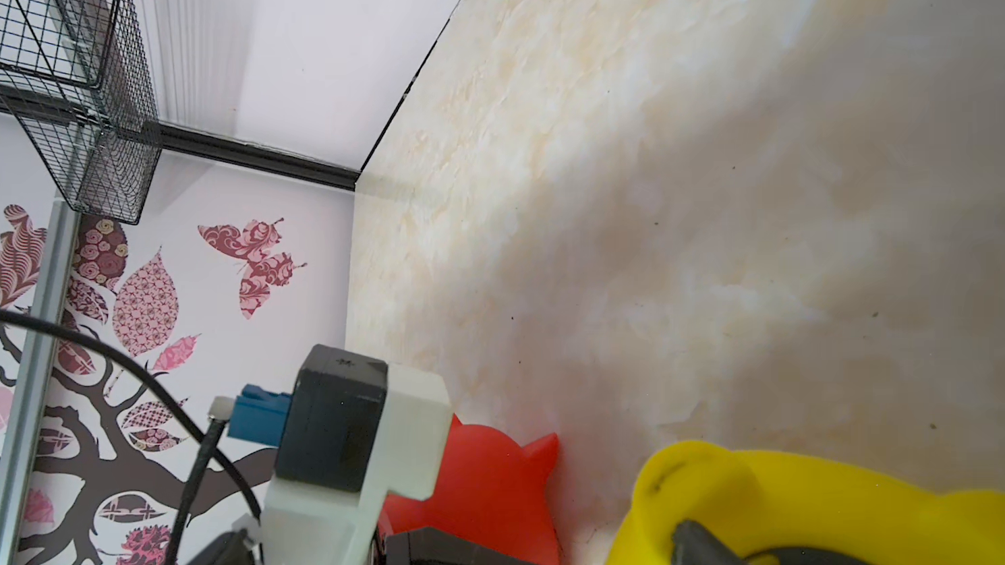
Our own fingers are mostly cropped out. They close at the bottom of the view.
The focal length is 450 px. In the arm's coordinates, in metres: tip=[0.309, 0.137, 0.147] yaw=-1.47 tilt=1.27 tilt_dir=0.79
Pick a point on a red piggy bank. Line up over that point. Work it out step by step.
Red piggy bank: at (487, 503)
Going straight down, the gripper lands at: (610, 545)
Offset right in the image ≈ -0.120 m
Offset up in the image ≈ 0.004 m
Image right, in the arm's axes = (cos(yaw), sin(yaw)) = (cos(-1.47), sin(-1.47)) = (0.101, -0.995)
Image up, in the arm's axes = (-sin(yaw), cos(yaw)) = (0.995, 0.101)
Move = offset right × image right + offset up × image up = -0.120 × (0.101, -0.995) + 0.004 × (0.995, 0.101) = (-0.008, 0.120) m
Goal = tip + move = (0.309, 0.137) + (-0.008, 0.120) = (0.301, 0.257) m
Distance to move = √((-0.008)² + 0.120²) = 0.120 m
Already lined up (within 0.02 m)? 0.120 ≥ 0.02, so no
